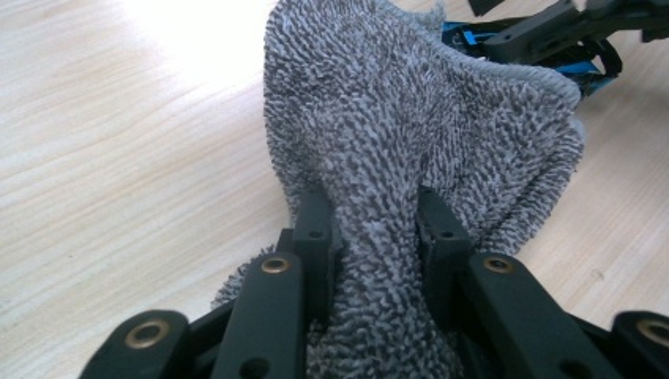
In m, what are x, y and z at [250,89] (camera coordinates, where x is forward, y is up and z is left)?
(0.208, 0.061, 0.051)

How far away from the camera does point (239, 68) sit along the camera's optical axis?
0.710 feet

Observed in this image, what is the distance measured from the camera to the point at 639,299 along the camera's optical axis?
16.0 centimetres

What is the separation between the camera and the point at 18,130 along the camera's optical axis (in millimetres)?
180

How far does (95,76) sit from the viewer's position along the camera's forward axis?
203 millimetres

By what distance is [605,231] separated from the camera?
0.582 feet

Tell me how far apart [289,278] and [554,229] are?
16.5 centimetres

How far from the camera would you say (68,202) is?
0.531 feet

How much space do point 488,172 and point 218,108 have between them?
0.514 feet

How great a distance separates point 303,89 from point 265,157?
0.09 metres

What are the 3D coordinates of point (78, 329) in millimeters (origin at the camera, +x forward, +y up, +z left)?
(135, -56, 102)

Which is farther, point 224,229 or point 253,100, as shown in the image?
point 253,100

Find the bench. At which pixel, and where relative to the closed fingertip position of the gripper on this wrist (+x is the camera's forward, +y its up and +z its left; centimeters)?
(119, 158), offset (6.4, 2.2, 12.2)

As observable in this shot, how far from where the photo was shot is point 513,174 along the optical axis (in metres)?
0.10

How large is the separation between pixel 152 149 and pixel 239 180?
5.1 cm

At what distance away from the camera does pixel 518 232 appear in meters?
0.10

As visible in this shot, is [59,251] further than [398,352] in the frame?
Yes
